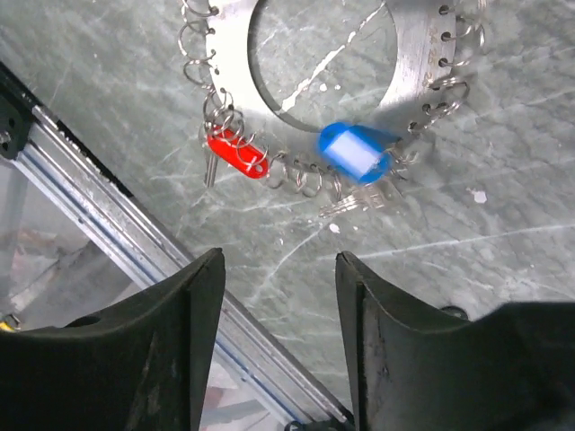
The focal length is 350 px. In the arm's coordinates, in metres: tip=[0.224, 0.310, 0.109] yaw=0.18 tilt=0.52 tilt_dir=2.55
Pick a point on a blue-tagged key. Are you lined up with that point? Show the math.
Blue-tagged key: pixel (354, 148)
Where the gripper would land: (347, 169)
Error right in the picture ≈ 0.009 m
Error up in the picture ≈ 0.024 m
Picture right, in the arm's axes = (cos(yaw), sin(yaw)) = (cos(0.18), sin(0.18)) = (0.984, 0.179)
Picture up, in the arm's axes = (-sin(yaw), cos(yaw)) = (-0.179, 0.984)
Move = error right × picture right + error up × picture up = 0.009 × (0.984, 0.179) + 0.024 × (-0.179, 0.984) = (0.005, 0.025) m
Target = tip + move = (0.224, 0.310) + (0.005, 0.025) = (0.229, 0.335) m
Distance to move = √(0.005² + 0.025²) = 0.025 m
Lined up (within 0.02 m)? 0.025 ≥ 0.02, so no
